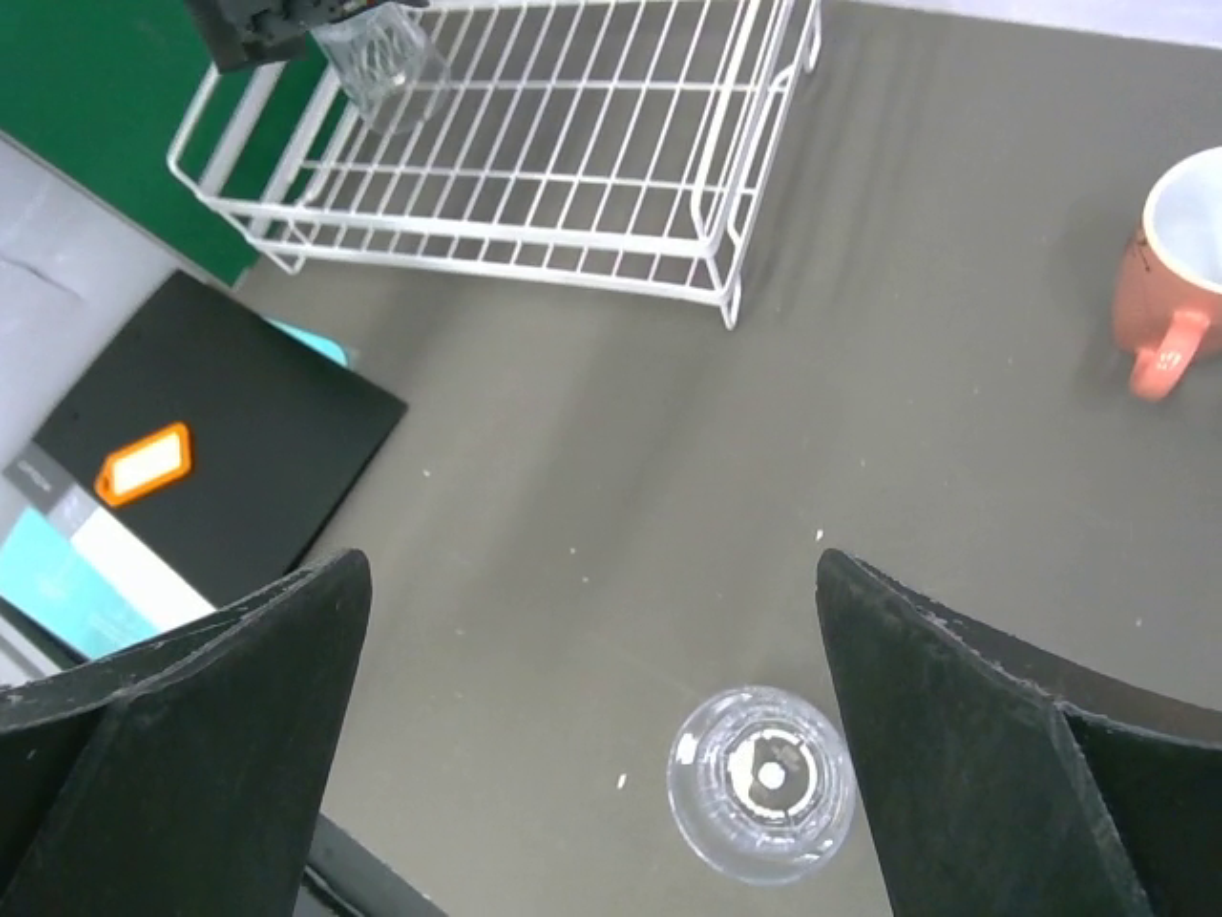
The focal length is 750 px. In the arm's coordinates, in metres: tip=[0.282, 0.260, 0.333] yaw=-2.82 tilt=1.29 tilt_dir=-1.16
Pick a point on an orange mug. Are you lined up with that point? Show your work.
Orange mug: at (1169, 285)
Going straight down, the gripper lands at: (751, 710)
Gap right in the image ≈ 0.218 m
Gap up in the image ≈ 0.176 m
Image right, in the arm's axes = (cos(yaw), sin(yaw)) = (cos(-2.82), sin(-2.82)) = (-0.949, -0.316)
Image up, in the arm's axes = (-sin(yaw), cos(yaw)) = (0.316, -0.949)
Move = gap right * image right + gap up * image up = 0.218 * (-0.949, -0.316) + 0.176 * (0.316, -0.949) = (-0.151, -0.236) m
Target = tip + move = (0.282, 0.260) + (-0.151, -0.236) = (0.131, 0.024) m
Length of the move = sqrt((-0.151)^2 + (-0.236)^2) = 0.280 m
Lined up (within 0.02 m)? 0.280 >= 0.02, so no
